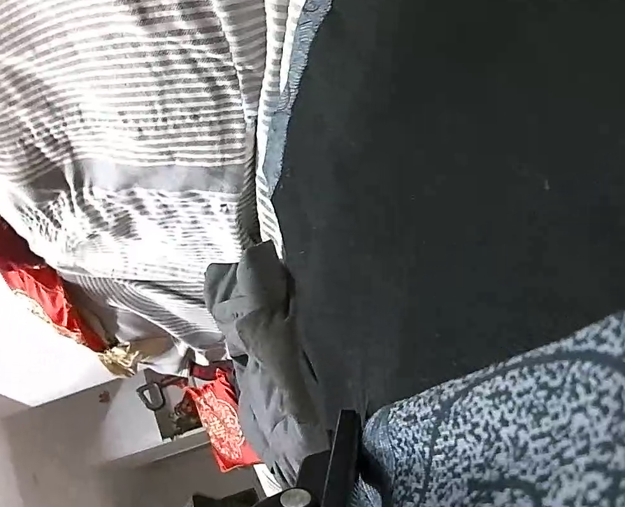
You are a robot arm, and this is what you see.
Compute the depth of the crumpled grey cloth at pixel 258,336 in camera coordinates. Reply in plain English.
In this image, the depth of the crumpled grey cloth at pixel 258,336 is roughly 0.413 meters.
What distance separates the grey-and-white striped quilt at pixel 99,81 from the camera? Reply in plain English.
The camera sees the grey-and-white striped quilt at pixel 99,81 at a depth of 0.376 meters.
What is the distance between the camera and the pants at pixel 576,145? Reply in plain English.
The pants at pixel 576,145 lie at roughly 0.101 meters from the camera.
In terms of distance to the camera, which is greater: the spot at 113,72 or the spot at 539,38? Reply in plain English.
Of the spot at 113,72 and the spot at 539,38, the more remote from the camera is the spot at 113,72.
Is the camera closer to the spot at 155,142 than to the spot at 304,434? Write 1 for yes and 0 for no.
0
